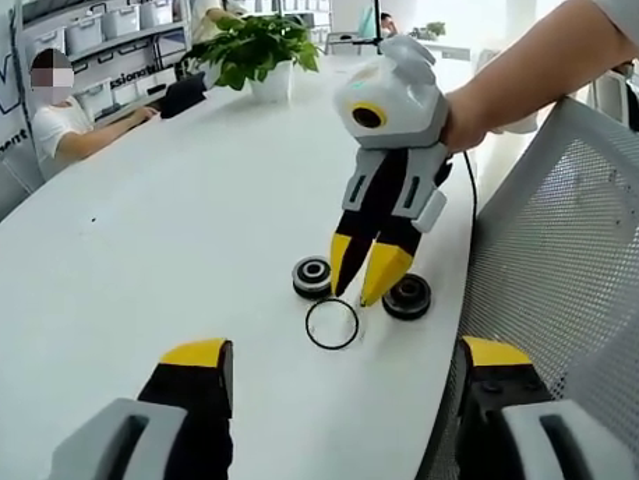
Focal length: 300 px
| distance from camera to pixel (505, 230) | 28 cm |
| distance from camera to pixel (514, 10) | 278 cm |
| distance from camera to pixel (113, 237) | 40 cm |
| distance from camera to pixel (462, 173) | 41 cm |
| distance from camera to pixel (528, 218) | 24 cm |
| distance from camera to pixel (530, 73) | 19 cm |
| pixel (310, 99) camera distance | 83 cm |
